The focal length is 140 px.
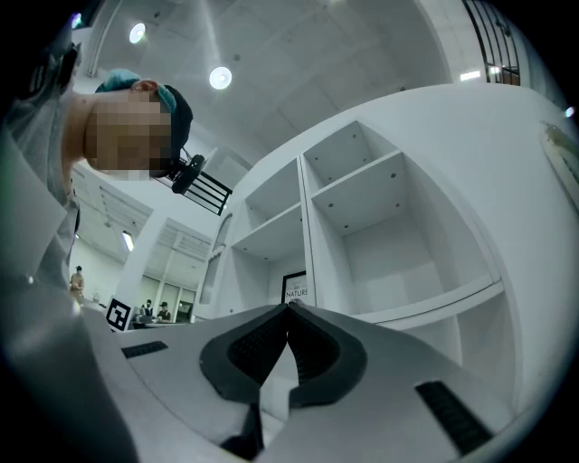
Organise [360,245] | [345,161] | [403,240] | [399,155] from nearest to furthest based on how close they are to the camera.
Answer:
[399,155], [403,240], [360,245], [345,161]

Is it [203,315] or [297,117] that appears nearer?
[203,315]

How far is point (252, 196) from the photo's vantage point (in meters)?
0.733

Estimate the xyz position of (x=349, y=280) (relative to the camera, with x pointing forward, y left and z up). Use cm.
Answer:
(38.6, -18.3, -13.7)

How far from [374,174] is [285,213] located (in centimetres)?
26.7

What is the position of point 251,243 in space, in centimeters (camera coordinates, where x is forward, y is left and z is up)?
(56.4, 15.9, -3.3)

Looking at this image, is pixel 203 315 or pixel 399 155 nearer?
pixel 399 155

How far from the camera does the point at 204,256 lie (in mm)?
2647

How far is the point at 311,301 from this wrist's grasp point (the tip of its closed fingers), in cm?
14.8

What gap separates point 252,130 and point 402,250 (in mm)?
4388

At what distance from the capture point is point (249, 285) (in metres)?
0.584

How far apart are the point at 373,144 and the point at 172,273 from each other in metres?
5.081

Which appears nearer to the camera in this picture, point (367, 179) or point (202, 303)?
point (367, 179)

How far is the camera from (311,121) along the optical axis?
3.214 metres

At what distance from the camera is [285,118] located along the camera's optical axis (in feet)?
10.229

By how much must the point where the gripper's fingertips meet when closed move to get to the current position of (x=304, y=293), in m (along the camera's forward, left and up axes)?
(0.406, -0.065, -0.174)

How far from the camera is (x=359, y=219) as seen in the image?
1.381ft

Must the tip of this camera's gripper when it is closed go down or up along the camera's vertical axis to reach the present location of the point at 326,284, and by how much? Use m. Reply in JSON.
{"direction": "down", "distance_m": 0.039}

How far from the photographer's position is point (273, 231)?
0.495 metres

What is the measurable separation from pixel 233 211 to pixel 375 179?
0.710 m

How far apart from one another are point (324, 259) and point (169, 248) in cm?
339.2

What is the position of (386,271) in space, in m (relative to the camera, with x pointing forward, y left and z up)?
(0.356, -0.294, -0.109)

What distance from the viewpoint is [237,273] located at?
56.2cm

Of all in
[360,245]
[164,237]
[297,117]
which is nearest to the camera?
[360,245]

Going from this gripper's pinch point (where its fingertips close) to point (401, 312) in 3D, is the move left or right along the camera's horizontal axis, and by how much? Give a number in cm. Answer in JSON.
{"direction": "right", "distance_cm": 15.2}

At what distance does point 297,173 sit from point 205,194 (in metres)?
2.533

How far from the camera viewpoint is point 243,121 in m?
2.913
